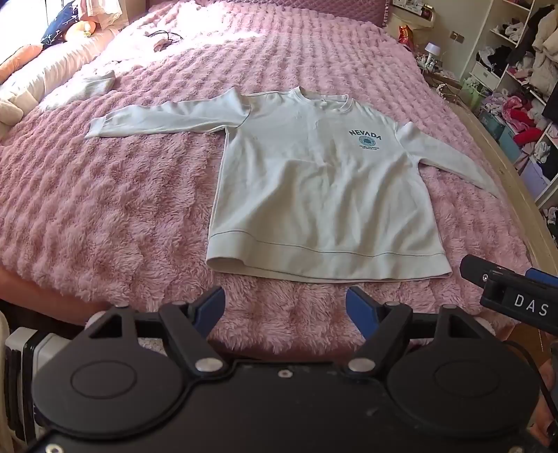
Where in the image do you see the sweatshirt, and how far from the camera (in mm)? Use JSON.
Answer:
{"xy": [314, 194], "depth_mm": 504}

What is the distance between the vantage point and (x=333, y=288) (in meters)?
0.393

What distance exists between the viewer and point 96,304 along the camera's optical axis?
328 mm

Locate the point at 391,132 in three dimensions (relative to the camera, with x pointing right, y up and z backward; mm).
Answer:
(320, 292, -702)

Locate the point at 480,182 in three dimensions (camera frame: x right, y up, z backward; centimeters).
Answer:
(57.9, 14.0, -60.7)

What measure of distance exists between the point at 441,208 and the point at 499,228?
199 millimetres

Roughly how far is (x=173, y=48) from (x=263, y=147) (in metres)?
0.939

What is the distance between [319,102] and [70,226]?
2.419 ft

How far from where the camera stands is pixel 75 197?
16.31 inches

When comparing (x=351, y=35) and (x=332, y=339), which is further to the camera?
(x=351, y=35)

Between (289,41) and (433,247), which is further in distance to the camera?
(289,41)

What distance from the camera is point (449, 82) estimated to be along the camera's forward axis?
1313mm

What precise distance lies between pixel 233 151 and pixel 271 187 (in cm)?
13.7

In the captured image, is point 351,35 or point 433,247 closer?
point 433,247

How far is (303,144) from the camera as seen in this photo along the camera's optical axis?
1.929 feet

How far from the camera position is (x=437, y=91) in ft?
3.871

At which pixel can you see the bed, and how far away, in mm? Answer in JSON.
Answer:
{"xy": [104, 216], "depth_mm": 407}

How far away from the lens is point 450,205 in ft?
1.769

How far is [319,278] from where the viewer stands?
1.314 feet
